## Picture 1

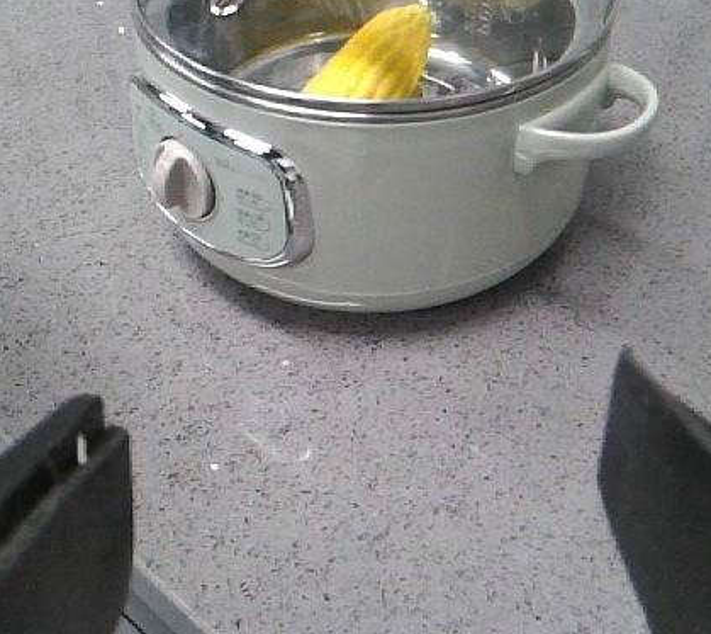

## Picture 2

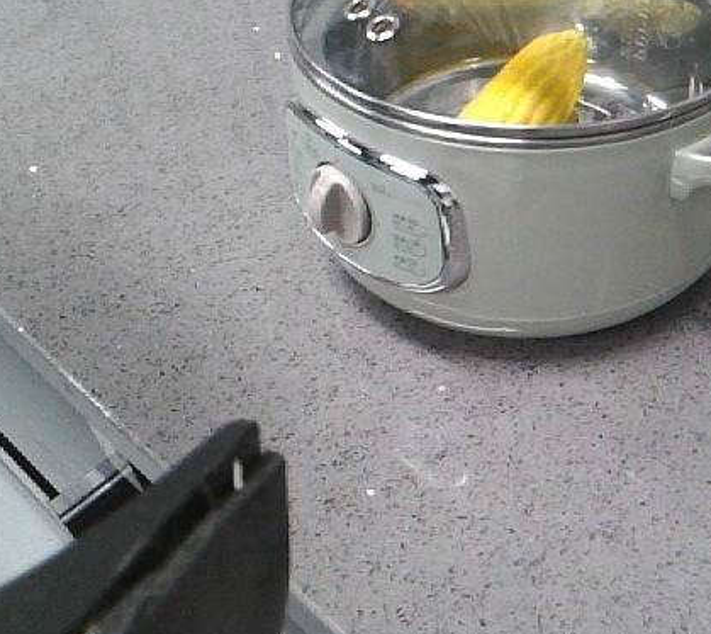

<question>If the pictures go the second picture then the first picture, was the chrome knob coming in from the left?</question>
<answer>no</answer>
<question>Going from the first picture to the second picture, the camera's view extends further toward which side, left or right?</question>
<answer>left</answer>
